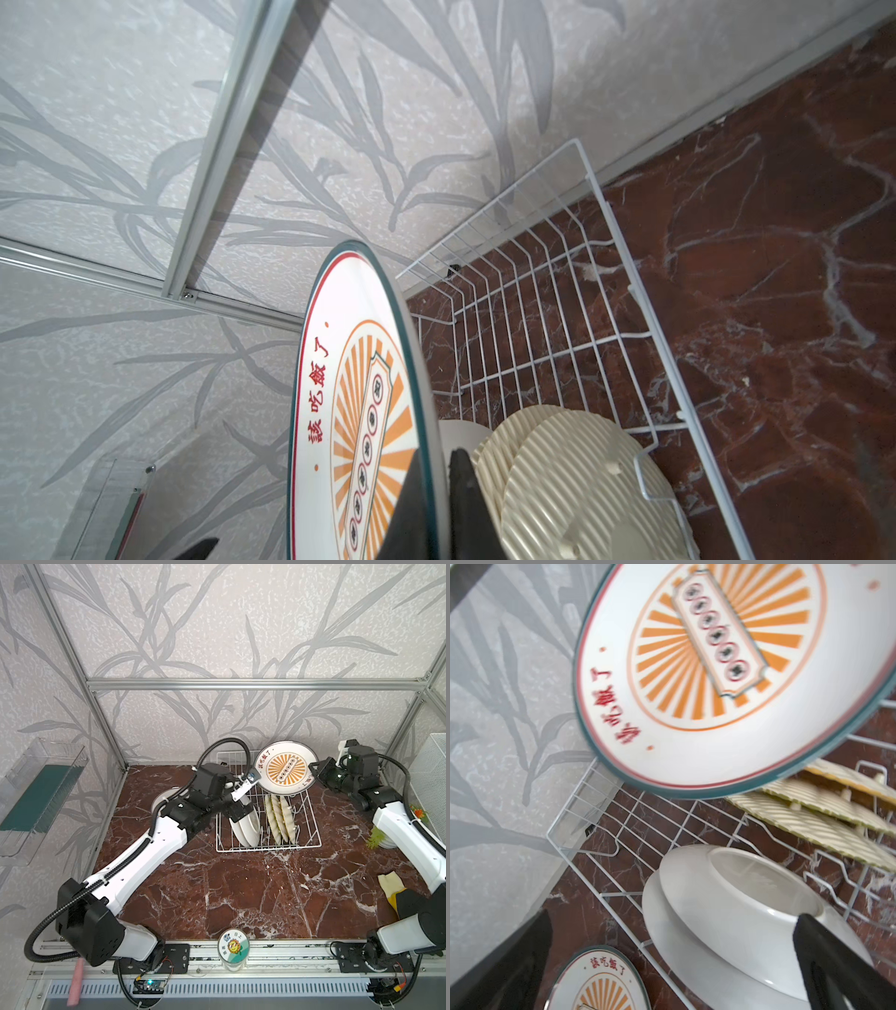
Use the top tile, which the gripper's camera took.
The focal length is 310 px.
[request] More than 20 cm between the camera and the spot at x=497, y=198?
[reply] Yep.
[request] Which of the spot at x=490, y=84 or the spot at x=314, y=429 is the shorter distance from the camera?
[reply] The spot at x=314, y=429.
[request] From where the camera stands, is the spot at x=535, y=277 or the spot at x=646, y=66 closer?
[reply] The spot at x=646, y=66.
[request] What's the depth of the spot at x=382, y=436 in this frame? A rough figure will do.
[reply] 14 cm.
